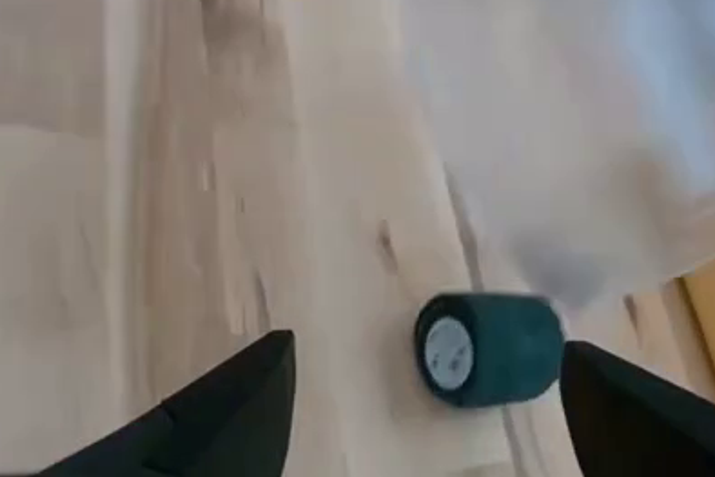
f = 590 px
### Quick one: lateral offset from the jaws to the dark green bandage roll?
Right: 3.4 centimetres

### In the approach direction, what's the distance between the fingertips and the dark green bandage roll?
Approx. 11.2 centimetres

